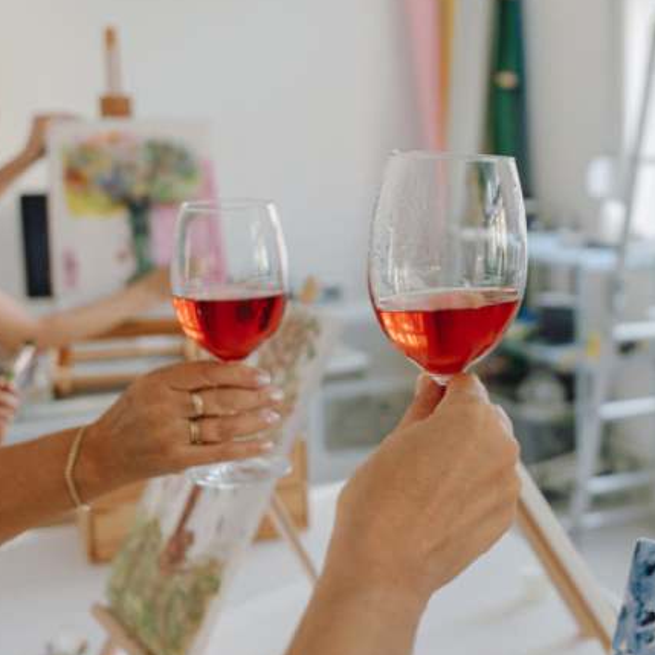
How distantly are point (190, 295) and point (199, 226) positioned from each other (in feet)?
0.23

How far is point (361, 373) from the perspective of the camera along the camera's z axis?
525cm

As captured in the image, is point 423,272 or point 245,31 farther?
point 245,31

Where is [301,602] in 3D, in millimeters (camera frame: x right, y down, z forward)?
(-38, 427, 1933)

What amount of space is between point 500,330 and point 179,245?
35 centimetres

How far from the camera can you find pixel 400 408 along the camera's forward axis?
5376 mm

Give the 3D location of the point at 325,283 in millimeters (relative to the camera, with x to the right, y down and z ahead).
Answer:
(-3, -191, 5236)

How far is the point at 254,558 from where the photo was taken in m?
2.15

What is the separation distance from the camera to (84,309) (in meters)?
2.83

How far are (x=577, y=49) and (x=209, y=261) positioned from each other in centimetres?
427

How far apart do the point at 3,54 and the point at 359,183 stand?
1.58m

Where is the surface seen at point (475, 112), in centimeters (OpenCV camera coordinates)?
(65, -94, 531)

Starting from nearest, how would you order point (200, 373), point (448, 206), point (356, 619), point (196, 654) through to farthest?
point (356, 619)
point (448, 206)
point (200, 373)
point (196, 654)

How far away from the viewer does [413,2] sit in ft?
17.6

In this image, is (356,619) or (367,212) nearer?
(356,619)

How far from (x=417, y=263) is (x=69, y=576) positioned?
54.8 inches

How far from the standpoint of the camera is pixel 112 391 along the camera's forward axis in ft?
10.6

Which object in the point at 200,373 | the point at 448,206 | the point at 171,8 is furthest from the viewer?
the point at 171,8

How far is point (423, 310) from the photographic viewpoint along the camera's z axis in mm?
850

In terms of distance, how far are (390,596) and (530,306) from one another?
176 inches

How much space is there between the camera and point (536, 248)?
4.78 m

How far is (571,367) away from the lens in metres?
4.69

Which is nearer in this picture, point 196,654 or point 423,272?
point 423,272
